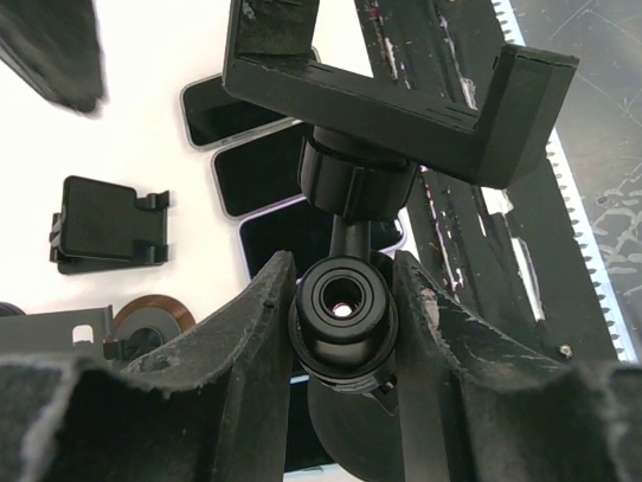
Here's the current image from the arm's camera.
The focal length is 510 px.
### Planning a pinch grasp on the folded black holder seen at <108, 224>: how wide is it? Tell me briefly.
Maybe 7.1 cm.

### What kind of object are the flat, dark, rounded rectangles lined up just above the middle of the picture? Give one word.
Phones

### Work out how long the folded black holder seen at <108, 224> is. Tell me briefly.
10.1 cm end to end.

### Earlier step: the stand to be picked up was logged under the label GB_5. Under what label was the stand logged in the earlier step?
The stand was logged under the label GB_5.

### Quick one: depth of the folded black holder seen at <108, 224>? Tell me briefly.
Its depth is about 44.7 cm.

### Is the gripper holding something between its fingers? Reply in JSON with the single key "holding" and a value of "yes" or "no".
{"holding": "yes"}

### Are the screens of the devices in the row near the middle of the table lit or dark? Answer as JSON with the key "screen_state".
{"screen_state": "dark"}

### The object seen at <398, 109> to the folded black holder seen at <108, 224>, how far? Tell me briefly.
Around 41.8 cm, point to point.

